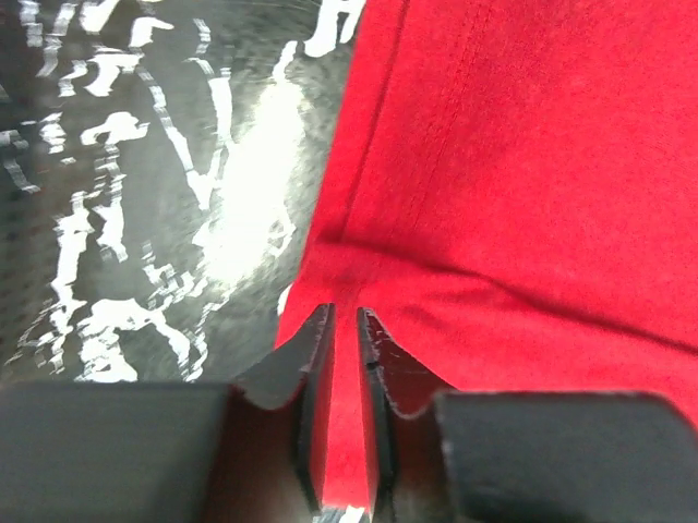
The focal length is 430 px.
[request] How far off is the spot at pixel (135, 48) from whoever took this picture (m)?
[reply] 0.142
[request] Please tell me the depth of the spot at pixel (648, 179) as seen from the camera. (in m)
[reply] 0.144
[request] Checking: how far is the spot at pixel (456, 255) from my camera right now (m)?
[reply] 0.161
